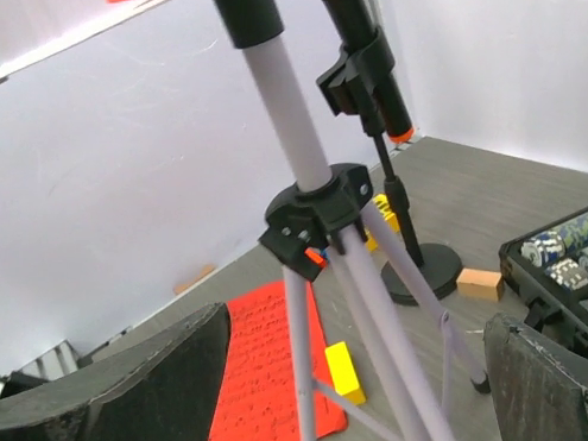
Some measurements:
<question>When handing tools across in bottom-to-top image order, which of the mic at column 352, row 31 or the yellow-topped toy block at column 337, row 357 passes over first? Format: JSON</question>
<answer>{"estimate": "the yellow-topped toy block"}</answer>
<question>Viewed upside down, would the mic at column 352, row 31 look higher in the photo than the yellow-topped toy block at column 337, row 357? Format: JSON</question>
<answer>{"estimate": "no"}</answer>
